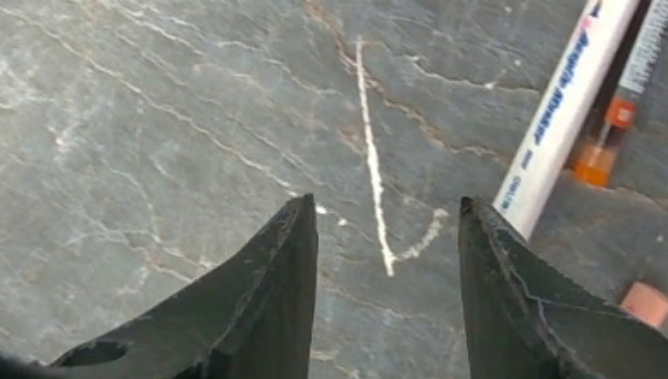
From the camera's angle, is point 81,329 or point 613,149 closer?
point 613,149

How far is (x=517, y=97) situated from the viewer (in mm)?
206

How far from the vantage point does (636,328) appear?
83mm

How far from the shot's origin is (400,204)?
0.216m

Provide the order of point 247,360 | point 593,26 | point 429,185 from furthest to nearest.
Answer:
point 429,185, point 593,26, point 247,360

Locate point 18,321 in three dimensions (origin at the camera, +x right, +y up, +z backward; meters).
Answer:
(-0.094, -0.039, -0.235)

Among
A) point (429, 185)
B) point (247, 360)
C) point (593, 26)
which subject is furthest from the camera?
point (429, 185)

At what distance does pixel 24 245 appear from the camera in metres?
0.230

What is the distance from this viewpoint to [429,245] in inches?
8.57

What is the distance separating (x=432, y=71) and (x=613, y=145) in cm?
5.4

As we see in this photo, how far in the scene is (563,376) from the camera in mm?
63

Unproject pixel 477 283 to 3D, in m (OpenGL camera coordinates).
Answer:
(0.022, -0.014, -0.111)

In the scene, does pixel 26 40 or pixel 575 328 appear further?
pixel 26 40

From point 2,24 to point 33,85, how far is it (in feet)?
0.062

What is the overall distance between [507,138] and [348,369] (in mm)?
84

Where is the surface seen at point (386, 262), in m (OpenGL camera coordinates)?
(0.016, -0.021, -0.220)

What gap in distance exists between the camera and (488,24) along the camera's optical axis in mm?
203

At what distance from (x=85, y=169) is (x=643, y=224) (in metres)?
0.163

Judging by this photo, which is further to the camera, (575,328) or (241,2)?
(241,2)

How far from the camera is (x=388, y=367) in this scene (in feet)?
0.744

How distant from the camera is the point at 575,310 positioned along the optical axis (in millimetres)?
88

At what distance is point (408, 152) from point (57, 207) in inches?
4.10

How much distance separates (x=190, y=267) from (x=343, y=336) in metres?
0.050
